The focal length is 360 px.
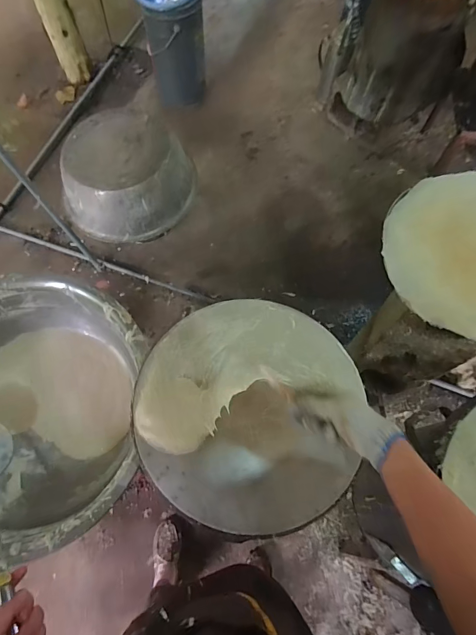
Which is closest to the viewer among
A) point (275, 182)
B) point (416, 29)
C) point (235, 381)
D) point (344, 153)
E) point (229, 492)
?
point (229, 492)

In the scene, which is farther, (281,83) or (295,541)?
(281,83)

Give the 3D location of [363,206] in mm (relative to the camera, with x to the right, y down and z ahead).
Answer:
(608, -538, 1845)

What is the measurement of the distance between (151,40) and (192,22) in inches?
8.81

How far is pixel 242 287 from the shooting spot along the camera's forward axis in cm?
165.8

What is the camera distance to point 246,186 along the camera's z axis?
6.207ft

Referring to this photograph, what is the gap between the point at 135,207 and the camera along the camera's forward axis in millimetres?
1322

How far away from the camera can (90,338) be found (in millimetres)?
864

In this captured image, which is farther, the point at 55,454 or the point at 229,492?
the point at 55,454

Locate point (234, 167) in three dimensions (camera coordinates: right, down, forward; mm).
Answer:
(-25, -781, 1942)

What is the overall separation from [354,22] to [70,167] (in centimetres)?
157.2

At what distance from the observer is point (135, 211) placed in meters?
1.34

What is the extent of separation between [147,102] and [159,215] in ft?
3.79

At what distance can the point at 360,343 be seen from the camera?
114.3cm

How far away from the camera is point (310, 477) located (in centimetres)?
56.5

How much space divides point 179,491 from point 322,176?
75.15 inches

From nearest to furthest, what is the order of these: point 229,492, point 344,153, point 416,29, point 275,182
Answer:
point 229,492, point 416,29, point 275,182, point 344,153

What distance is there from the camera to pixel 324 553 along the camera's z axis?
1.21m

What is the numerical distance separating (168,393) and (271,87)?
87.42 inches

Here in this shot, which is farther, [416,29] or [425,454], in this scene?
[416,29]

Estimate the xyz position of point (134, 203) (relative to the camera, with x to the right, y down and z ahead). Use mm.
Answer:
(-382, -412, 1311)

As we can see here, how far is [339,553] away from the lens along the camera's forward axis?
121.1 cm

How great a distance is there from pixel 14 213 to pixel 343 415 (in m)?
1.98
